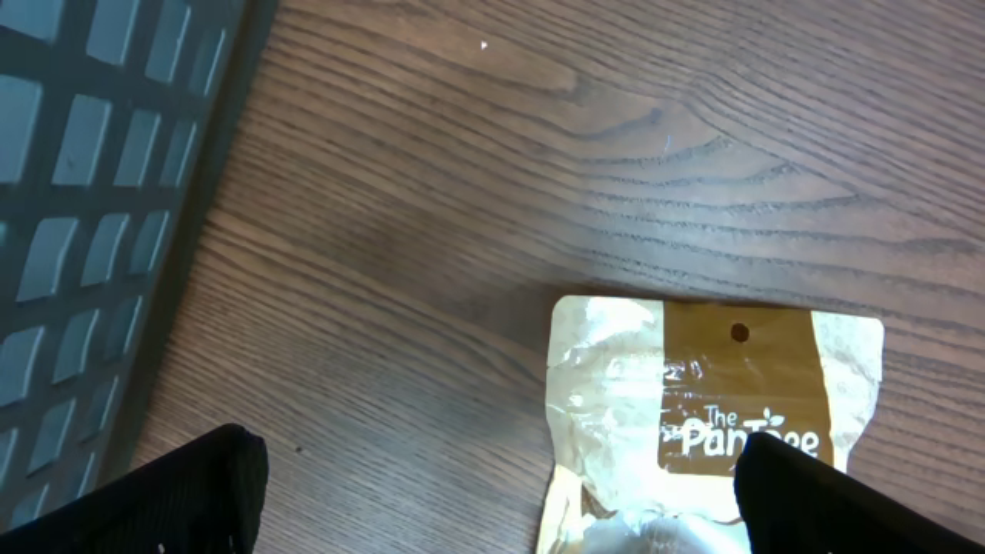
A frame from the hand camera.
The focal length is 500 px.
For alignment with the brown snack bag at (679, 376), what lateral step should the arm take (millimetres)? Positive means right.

71

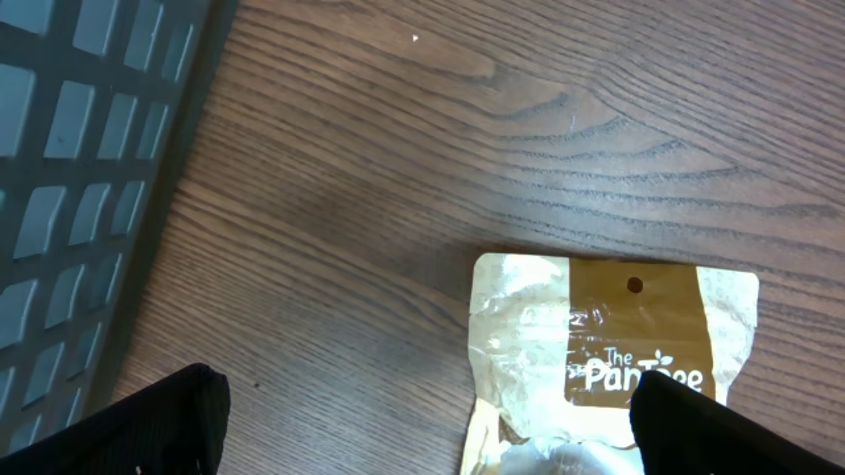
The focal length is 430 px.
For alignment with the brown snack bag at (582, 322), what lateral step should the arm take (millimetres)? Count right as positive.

71

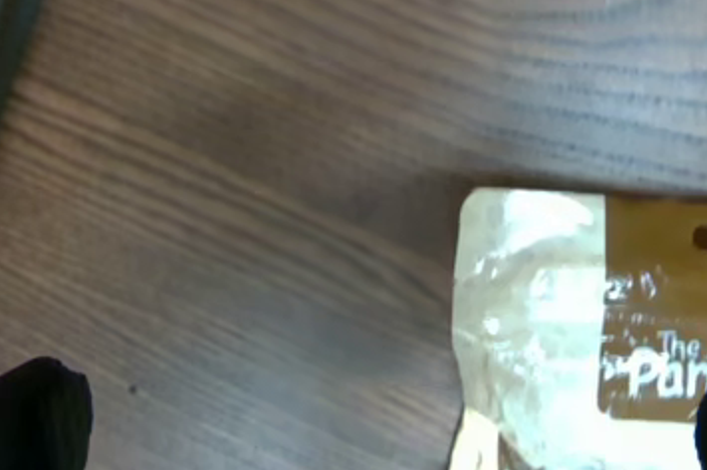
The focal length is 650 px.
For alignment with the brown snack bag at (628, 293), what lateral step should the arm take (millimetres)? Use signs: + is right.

72

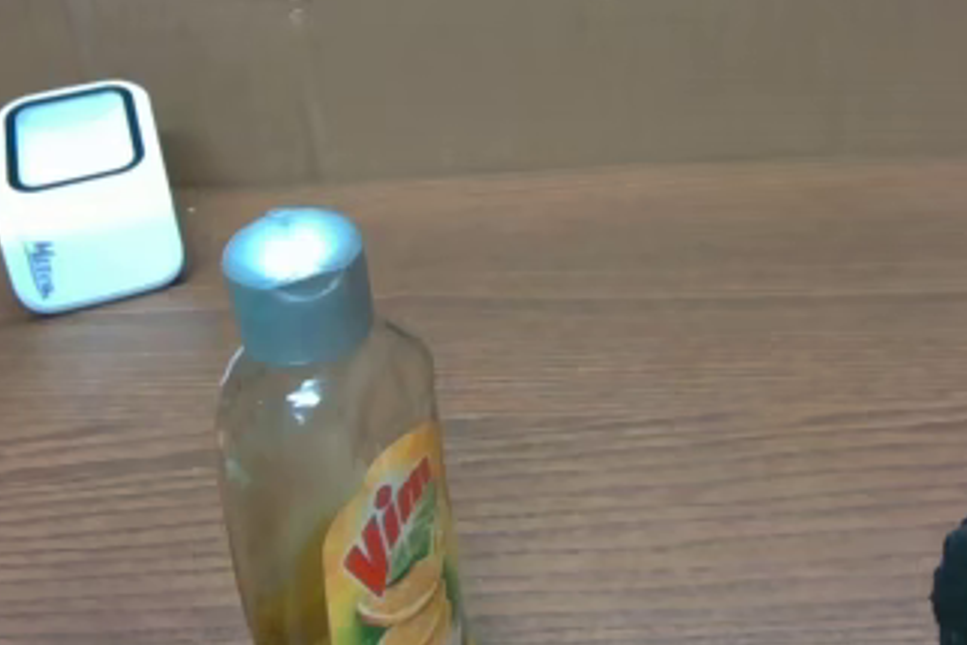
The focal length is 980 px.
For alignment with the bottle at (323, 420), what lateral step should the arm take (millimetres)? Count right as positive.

-35

